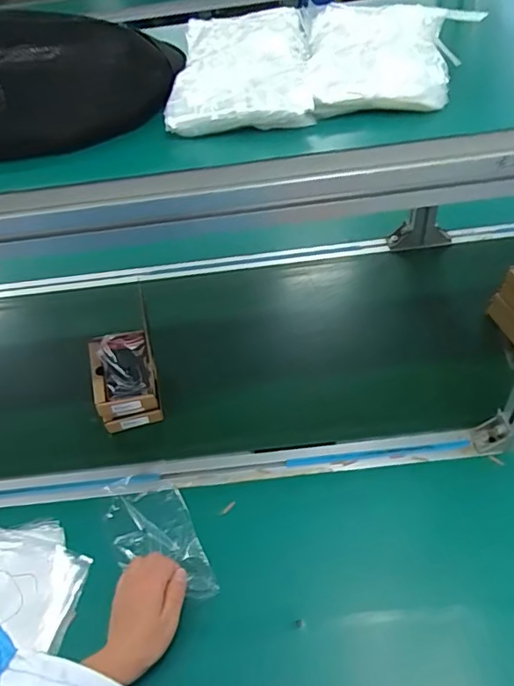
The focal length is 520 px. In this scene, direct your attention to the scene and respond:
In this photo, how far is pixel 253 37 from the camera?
50.6 centimetres

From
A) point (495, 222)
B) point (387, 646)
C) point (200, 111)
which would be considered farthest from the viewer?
point (495, 222)

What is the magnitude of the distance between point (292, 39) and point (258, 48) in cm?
3.3

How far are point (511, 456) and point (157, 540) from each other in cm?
46.2

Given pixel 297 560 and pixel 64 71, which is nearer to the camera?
pixel 64 71

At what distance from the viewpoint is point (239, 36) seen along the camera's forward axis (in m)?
0.503

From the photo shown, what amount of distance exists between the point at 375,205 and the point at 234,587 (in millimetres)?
441

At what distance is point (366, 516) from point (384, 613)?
108 mm

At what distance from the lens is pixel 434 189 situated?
435 mm

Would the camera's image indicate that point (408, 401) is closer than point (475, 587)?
No

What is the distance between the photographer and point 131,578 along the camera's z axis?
57.7 centimetres

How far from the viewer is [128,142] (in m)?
0.442

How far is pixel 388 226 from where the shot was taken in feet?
3.216

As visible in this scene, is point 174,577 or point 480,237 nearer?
point 174,577

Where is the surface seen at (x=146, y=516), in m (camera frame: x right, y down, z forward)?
(-0.139, 0.219, 0.653)

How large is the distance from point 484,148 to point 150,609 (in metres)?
0.539

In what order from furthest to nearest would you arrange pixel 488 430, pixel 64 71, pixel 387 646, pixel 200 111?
pixel 488 430
pixel 387 646
pixel 64 71
pixel 200 111

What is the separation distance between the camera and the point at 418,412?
74.3 centimetres

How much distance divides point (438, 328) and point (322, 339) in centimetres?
19.5

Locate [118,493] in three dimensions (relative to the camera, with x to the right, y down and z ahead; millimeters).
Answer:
(-184, 199, 687)

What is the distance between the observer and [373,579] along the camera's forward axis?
595 mm

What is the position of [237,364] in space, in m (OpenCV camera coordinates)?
(-0.031, 0.034, 0.839)

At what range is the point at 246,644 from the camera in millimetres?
555
